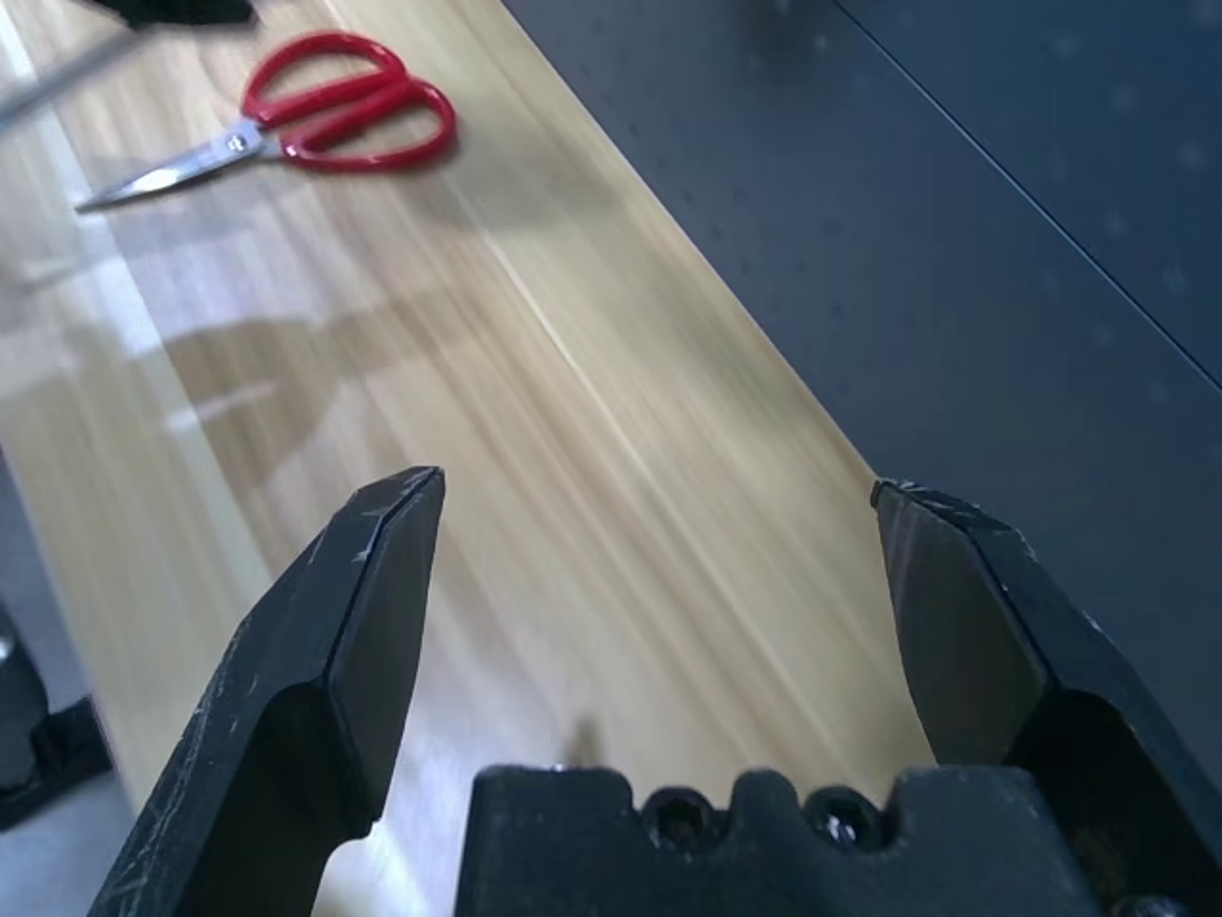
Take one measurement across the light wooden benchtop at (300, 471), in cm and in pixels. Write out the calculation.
Actual size ≈ 27.9 cm
Opposite edges: (41, 541), (769, 346)
Size in the image = √((769 − 41)² + (541 − 346)²) = 754 px
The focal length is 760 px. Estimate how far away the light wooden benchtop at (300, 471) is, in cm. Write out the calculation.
Distance = focal length × actual size ÷ size in the image = 760 × 27.9 ÷ 754 = 28.1 cm
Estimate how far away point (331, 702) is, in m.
0.08
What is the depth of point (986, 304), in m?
0.26
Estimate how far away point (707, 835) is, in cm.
6.1
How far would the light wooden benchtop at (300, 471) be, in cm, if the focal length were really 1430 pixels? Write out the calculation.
Distance = focal length × actual size ÷ size in the image = 1430 × 27.9 ÷ 754 = 52.9 cm
